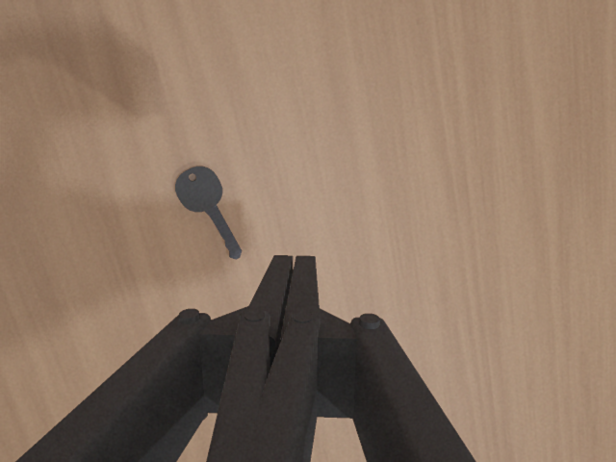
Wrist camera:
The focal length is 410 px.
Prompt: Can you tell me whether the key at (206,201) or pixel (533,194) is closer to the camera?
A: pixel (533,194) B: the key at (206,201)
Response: B

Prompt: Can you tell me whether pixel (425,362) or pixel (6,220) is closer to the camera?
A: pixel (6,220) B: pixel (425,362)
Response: A

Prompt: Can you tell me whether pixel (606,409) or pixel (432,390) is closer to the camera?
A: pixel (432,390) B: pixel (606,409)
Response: A

